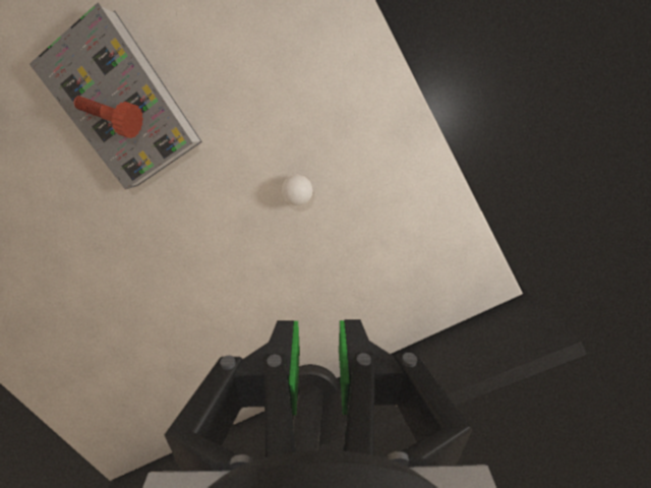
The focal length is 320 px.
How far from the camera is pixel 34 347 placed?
56.6 centimetres

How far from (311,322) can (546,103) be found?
3.854 feet

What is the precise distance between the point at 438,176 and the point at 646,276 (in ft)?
4.812

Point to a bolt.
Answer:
[120,117]

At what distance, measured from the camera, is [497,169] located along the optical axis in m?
1.211

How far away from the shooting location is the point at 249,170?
0.433 meters

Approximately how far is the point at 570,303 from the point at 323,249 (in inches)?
55.08

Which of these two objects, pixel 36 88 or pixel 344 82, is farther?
pixel 36 88

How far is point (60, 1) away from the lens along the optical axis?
382 millimetres

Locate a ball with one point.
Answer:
[297, 190]

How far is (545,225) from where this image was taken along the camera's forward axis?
49.90 inches

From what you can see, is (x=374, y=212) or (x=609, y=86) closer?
(x=374, y=212)

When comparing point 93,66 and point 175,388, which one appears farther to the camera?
point 175,388

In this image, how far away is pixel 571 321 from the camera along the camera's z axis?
1.399m

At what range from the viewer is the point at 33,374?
589mm

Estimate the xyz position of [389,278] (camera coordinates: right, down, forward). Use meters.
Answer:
(0.092, 0.049, 0.471)

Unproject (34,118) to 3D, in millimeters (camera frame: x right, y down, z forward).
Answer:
(-387, -167, 431)

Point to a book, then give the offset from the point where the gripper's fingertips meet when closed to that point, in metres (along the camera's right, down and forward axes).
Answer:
[112, 79], offset (-0.248, -0.230, 0.251)

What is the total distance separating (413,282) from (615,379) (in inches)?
65.59

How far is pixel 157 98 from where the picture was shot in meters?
0.384
